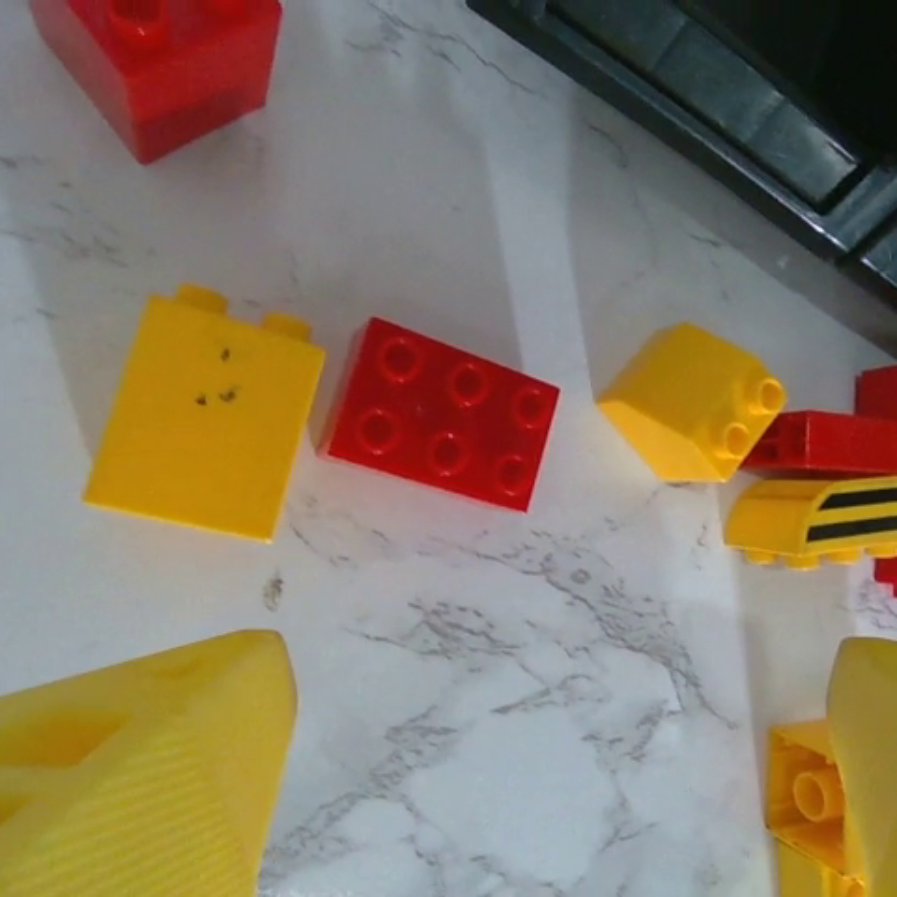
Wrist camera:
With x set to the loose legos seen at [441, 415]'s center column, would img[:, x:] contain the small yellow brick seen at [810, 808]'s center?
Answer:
yes
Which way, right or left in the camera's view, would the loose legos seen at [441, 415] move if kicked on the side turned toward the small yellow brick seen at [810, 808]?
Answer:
left
